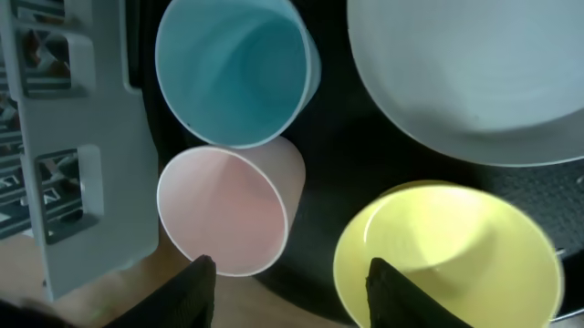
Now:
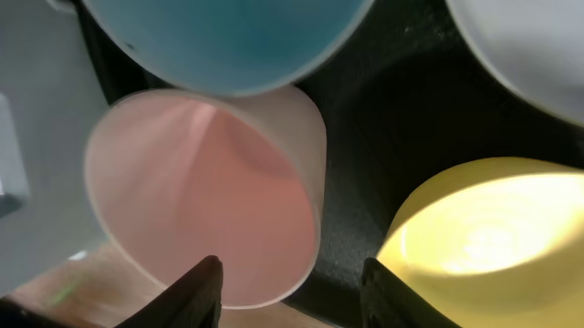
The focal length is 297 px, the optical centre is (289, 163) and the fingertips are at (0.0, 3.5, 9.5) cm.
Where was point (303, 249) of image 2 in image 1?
[275, 244]
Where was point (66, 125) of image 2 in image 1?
[130, 167]
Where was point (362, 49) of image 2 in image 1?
[324, 114]
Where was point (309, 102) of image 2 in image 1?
[294, 148]
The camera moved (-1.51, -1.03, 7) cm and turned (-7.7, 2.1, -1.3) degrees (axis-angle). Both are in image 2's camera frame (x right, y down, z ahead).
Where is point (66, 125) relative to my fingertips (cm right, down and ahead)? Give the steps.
Match in image 1: (130, 167)
Lens distortion: small
Corrected for the turn = (130, 167) rotated by (7.7, -2.1, 1.3) degrees = (115, 123)
Disparity in x = 115 − 66 = 49 px
Pixels from centre = 115 − 289 = -174 px
Depth = (focal length × move right − pixels from centre × move ahead) / disparity = (297 × (-1.51) − (-174) × 7) / 49 = (-448.47 − (-1218)) / 49 = 769.53 / 49 = 15.7 cm
Right of the camera = (x − centre x) × depth / focal length = (66 − 289) × 15.7 / 297 = -11.8 cm
Down from the camera = (y − centre y) × depth / focal length = (125 − 163) × 15.7 / 297 = -2.0 cm
From the fingertips = (right, down, depth) − fingertips = (-11.8, -2.0, 15.7) − (0.0, 3.5, 9.5) = (-11.8, -5.5, 6.2) cm
Between the fingers? no
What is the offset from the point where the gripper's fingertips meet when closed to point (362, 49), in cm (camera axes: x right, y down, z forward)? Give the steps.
Match in image 1: (324, 114)
Lens distortion: small
Corrected for the turn = (324, 114) rotated by (7.7, -2.1, 1.3) degrees = (316, 73)
Disparity in x = 316 − 362 = -46 px
Pixels from centre = 316 − 289 = 27 px
Depth = (focal length × move right − pixels from centre × move ahead) / disparity = (297 × (-1.51) − 27 × 7) / (-46) = (-448.47 − 189) / (-46) = -637.47 / (-46) = 13.9 cm
Right of the camera = (x − centre x) × depth / focal length = (362 − 289) × 13.9 / 297 = 3.4 cm
Down from the camera = (y − centre y) × depth / focal length = (49 − 163) × 13.9 / 297 = -5.3 cm
From the fingertips = (right, down, depth) − fingertips = (3.4, -5.3, 13.9) − (0.0, 3.5, 9.5) = (3.4, -8.8, 4.4) cm
Between the fingers? no
